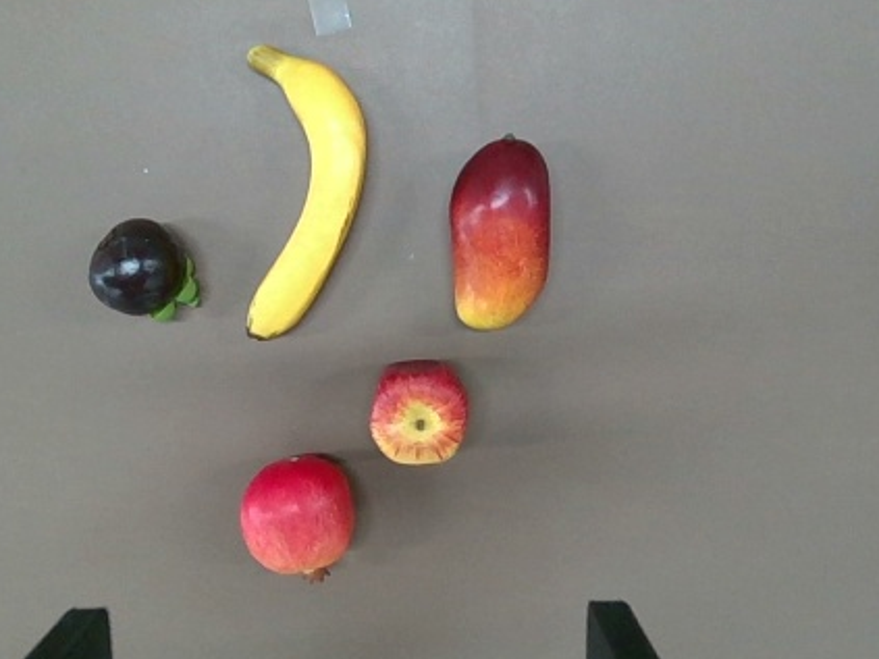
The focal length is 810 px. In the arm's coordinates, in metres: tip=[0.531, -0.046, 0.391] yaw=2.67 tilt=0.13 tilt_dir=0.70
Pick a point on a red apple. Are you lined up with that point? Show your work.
Red apple: pixel (420, 408)
Where the gripper would land: (418, 290)
Error right in the picture ≈ 0.002 m
Error up in the picture ≈ -0.065 m
Picture right, in the arm's axes = (cos(yaw), sin(yaw)) = (cos(2.67), sin(2.67)) = (-0.891, 0.454)
Picture up, in the arm's axes = (-sin(yaw), cos(yaw)) = (-0.454, -0.891)
Move = error right * picture right + error up * picture up = 0.002 * (-0.891, 0.454) + (-0.065) * (-0.454, -0.891) = (0.028, 0.059) m
Target = tip + move = (0.531, -0.046) + (0.028, 0.059) = (0.559, 0.013) m
Distance to move = sqrt(0.028^2 + 0.059^2) = 0.065 m
Lined up (within 0.02 m)? 0.065 >= 0.02, so no
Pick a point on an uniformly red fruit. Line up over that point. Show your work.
Uniformly red fruit: pixel (300, 516)
Where the gripper would land: (418, 290)
Error right in the picture ≈ -0.078 m
Error up in the picture ≈ -0.136 m
Picture right, in the arm's axes = (cos(yaw), sin(yaw)) = (cos(2.67), sin(2.67)) = (-0.891, 0.454)
Picture up, in the arm's axes = (-sin(yaw), cos(yaw)) = (-0.454, -0.891)
Move = error right * picture right + error up * picture up = -0.078 * (-0.891, 0.454) + (-0.136) * (-0.454, -0.891) = (0.131, 0.086) m
Target = tip + move = (0.531, -0.046) + (0.131, 0.086) = (0.662, 0.040) m
Distance to move = sqrt(0.131^2 + 0.086^2) = 0.157 m
Lined up to begin with (within 0.02 m)? 0.157 >= 0.02, so no
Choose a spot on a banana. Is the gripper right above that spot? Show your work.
Banana: pixel (327, 111)
Where the gripper would land: (418, 290)
Error right in the picture ≈ -0.054 m
Error up in the picture ≈ 0.121 m
Picture right, in the arm's axes = (cos(yaw), sin(yaw)) = (cos(2.67), sin(2.67)) = (-0.891, 0.454)
Picture up, in the arm's axes = (-sin(yaw), cos(yaw)) = (-0.454, -0.891)
Move = error right * picture right + error up * picture up = -0.054 * (-0.891, 0.454) + 0.121 * (-0.454, -0.891) = (-0.007, -0.132) m
Target = tip + move = (0.531, -0.046) + (-0.007, -0.132) = (0.524, -0.178) m
Distance to move = sqrt((-0.007)^2 + (-0.132)^2) = 0.132 m
Lined up (within 0.02 m)? 0.132 >= 0.02, so no
